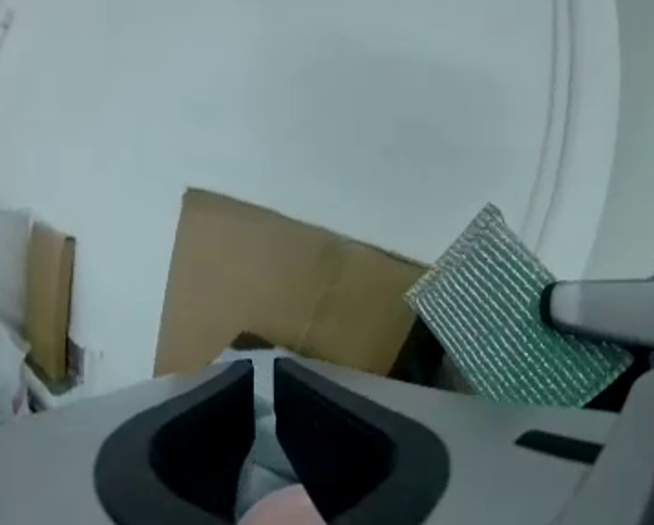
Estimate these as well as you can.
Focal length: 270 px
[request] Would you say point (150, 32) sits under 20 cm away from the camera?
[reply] no
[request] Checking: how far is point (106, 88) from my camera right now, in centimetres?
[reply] around 43 cm
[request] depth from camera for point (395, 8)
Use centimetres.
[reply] around 36 cm
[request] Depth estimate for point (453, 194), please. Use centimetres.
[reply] around 42 cm
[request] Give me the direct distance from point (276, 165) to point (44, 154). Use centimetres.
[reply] around 71 cm
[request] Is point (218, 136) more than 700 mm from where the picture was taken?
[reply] no
